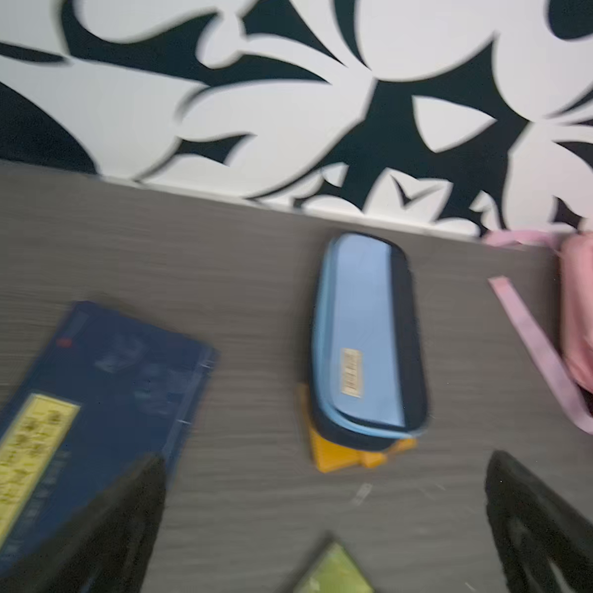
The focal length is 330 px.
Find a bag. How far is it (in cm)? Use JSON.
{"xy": [369, 390], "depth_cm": 29.6}
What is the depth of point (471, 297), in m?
0.49
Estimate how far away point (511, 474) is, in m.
0.08
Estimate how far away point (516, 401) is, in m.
0.40
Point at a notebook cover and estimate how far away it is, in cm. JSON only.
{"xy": [103, 404], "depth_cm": 26.1}
